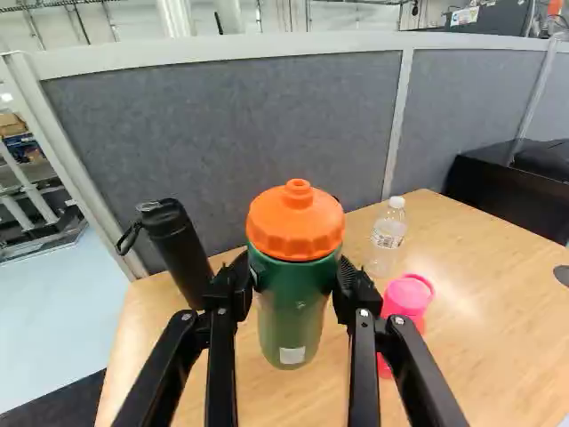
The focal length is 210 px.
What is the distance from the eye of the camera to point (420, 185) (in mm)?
888

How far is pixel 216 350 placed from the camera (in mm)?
101

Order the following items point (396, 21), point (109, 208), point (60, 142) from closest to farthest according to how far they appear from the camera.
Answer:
point (60, 142), point (109, 208), point (396, 21)

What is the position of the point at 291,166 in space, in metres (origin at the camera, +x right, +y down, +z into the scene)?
(-0.002, -0.160, 0.615)

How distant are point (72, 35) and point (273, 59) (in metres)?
6.247

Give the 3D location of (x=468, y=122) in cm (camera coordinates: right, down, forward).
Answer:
(70.3, -39.5, 82.6)

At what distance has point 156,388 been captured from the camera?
8.4 centimetres

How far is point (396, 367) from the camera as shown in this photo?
112mm

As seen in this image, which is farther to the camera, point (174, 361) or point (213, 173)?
point (213, 173)

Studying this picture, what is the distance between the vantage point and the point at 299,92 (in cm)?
52.7

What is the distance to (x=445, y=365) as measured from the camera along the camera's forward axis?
0.341 metres

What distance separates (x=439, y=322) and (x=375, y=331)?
0.393m

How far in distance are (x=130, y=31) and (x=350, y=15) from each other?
506.9cm

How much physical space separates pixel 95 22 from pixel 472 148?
666.4cm

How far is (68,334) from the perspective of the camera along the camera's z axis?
3.983 ft

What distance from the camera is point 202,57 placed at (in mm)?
418

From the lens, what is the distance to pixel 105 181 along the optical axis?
0.454 m

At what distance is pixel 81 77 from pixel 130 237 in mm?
308

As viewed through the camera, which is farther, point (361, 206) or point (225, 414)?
point (361, 206)

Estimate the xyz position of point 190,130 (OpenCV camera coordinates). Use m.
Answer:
(-0.227, -0.206, 0.474)

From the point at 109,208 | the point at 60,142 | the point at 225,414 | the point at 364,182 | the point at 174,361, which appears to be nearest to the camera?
the point at 225,414

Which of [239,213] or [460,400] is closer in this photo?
[460,400]

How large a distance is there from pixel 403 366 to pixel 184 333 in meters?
0.115
